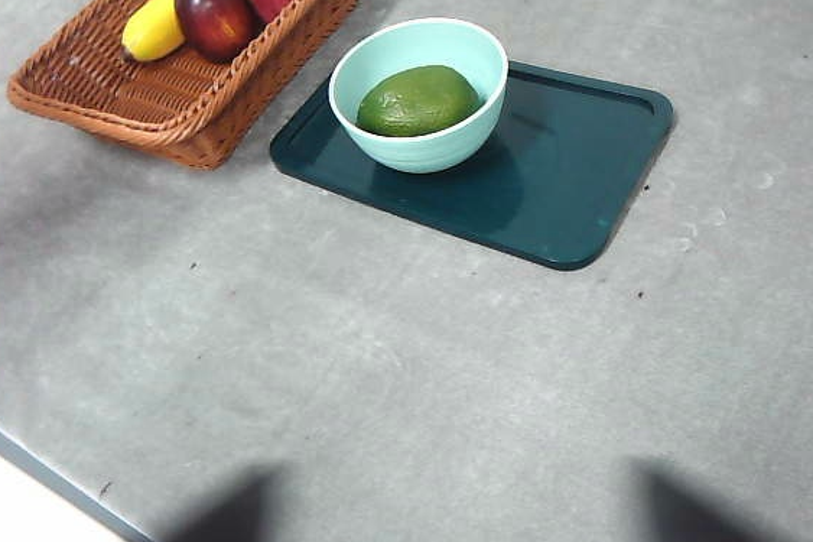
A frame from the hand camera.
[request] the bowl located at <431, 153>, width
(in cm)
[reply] 11.6 centimetres
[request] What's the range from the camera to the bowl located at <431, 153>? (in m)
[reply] 0.416 metres
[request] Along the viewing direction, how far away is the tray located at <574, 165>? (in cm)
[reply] 44.3 centimetres
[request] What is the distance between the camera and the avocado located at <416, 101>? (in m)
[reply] 0.429 metres
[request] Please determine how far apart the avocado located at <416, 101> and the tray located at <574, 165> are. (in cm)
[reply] 11.4 centimetres
